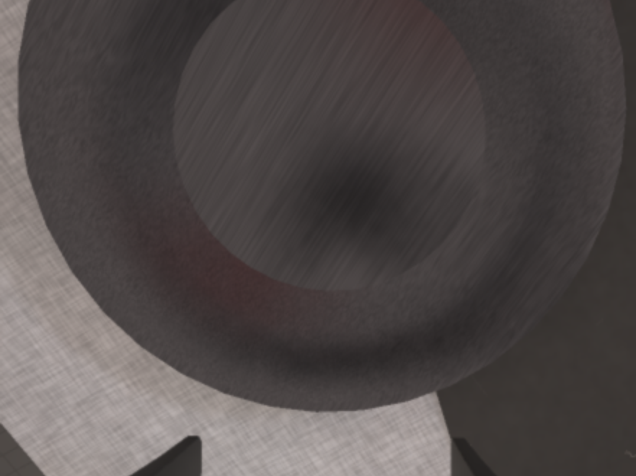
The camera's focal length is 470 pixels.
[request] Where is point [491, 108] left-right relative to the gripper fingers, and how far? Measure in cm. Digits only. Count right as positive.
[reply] 6.0
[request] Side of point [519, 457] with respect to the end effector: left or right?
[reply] right
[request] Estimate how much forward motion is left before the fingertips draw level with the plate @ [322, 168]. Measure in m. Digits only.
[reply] 0.068
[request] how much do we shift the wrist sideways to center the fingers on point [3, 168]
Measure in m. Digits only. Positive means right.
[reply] -0.137
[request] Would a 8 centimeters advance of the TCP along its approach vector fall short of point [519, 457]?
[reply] yes
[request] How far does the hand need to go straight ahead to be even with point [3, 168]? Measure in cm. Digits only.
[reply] 7.0
